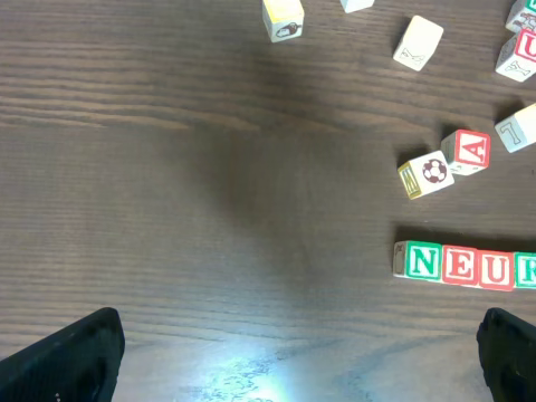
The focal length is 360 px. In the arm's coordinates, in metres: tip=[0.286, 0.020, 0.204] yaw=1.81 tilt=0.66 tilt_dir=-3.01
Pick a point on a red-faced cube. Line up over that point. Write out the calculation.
Red-faced cube: at (467, 144)
Spot straight below the gripper: (274, 291)
Gap right in the image ≈ 0.160 m
Gap up in the image ≈ 0.124 m
Image right, in the arm's axes = (cos(yaw), sin(yaw)) = (cos(1.81), sin(1.81)) = (-0.237, 0.972)
Image up, in the arm's axes = (-sin(yaw), cos(yaw)) = (-0.972, -0.237)
Move = gap right · image right + gap up · image up = 0.160 · (-0.237, 0.972) + 0.124 · (-0.972, -0.237) = (-0.158, 0.126) m
Goal = tip + move = (0.286, 0.020) + (-0.158, 0.126) = (0.128, 0.146) m
Distance to move = √((-0.158)² + 0.126²) = 0.202 m
Lined up to begin with (within 0.02 m)? 0.202 ≥ 0.02, so no
